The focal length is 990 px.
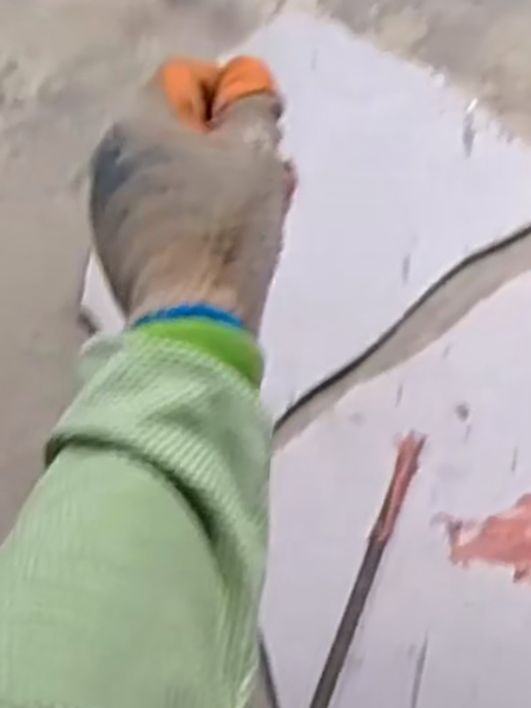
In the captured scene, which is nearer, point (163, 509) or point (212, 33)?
point (163, 509)

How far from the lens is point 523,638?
2.067ft

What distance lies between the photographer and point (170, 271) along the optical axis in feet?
1.265

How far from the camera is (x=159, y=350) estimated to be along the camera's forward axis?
1.150ft

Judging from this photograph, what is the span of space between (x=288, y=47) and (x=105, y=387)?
1.692 ft

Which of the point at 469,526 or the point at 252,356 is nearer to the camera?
the point at 252,356

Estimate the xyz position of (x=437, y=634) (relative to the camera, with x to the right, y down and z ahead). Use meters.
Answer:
(0.111, 0.180, 0.635)

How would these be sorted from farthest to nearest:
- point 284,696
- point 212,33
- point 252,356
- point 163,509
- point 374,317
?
point 212,33, point 374,317, point 284,696, point 252,356, point 163,509

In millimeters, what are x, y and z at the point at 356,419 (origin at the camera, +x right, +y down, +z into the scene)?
(64, 46, 689)

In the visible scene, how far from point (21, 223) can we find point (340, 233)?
250mm

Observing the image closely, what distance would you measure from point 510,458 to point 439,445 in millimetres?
50

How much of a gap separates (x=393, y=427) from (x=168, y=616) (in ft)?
1.290

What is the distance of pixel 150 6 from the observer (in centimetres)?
83.5

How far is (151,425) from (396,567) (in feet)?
1.170

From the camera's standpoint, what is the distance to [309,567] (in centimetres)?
65.1

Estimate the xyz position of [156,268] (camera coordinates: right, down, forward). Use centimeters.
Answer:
(-4.2, -3.3, 39.0)

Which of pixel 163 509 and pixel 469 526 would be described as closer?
pixel 163 509

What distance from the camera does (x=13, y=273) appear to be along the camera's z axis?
767mm

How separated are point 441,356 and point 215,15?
13.89 inches

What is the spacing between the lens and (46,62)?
0.829 m

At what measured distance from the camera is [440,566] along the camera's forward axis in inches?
25.44

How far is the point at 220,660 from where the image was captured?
0.327 m

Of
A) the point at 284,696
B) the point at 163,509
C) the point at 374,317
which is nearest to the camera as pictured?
the point at 163,509
